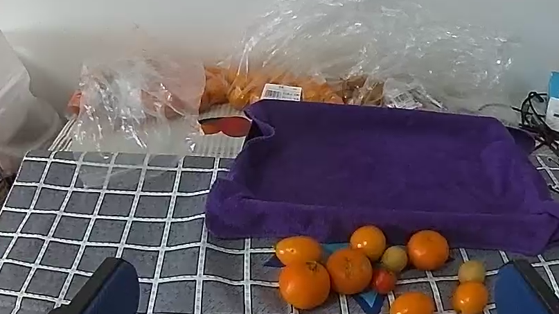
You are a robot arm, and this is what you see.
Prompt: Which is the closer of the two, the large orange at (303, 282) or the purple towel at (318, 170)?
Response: the large orange

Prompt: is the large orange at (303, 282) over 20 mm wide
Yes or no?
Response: yes

